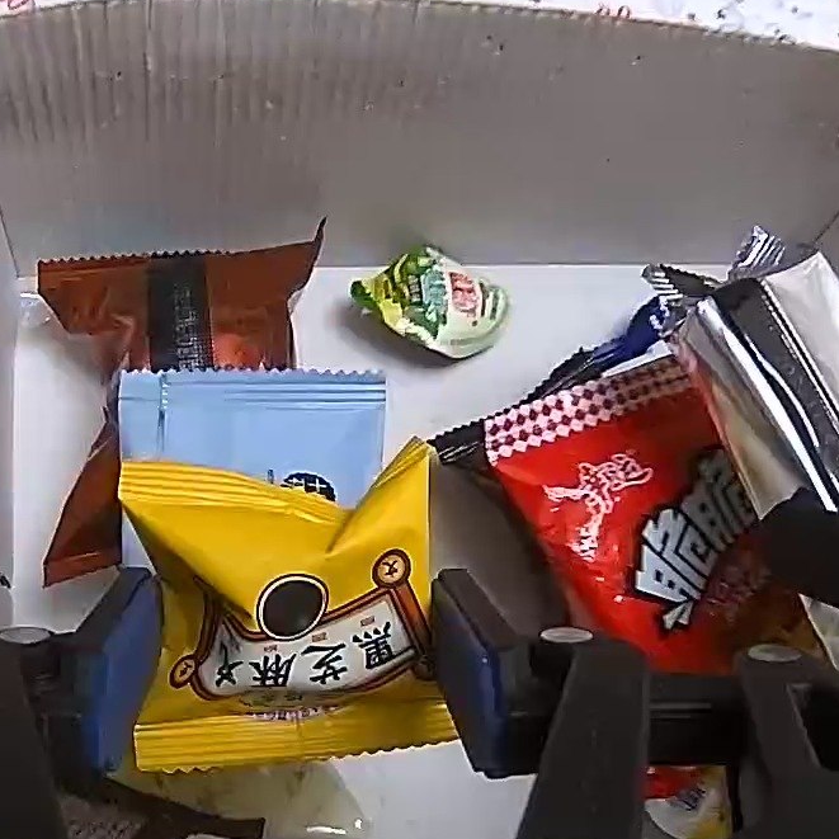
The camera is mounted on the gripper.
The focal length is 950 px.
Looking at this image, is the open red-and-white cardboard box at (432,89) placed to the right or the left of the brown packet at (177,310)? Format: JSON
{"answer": "right"}
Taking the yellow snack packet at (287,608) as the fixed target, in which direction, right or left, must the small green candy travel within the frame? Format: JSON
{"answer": "left"}
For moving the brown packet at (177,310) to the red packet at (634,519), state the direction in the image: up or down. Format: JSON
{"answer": "down"}
